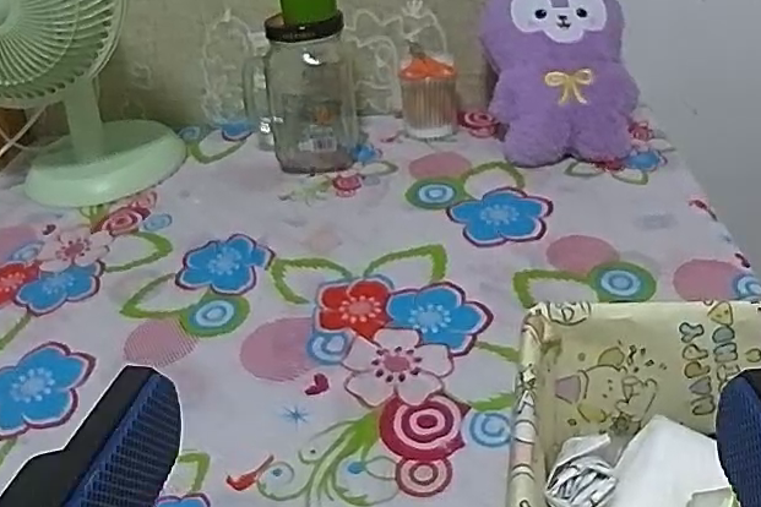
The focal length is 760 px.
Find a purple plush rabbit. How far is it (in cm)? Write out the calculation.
Position in the image: (550, 33)
Opposite edges: (495, 66), (620, 49)
Size in pixels = sqrt((620 - 495)^2 + (66 - 49)^2) = 126 px
Real size ≈ 11.8 cm
Distance = focal length * real size / size in pixels = 760 * 11.8 / 126 = 71.2 cm
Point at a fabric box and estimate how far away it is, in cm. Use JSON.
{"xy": [598, 364], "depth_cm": 32.6}
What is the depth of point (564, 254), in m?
0.548
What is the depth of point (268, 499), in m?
0.353
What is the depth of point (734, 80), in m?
0.812
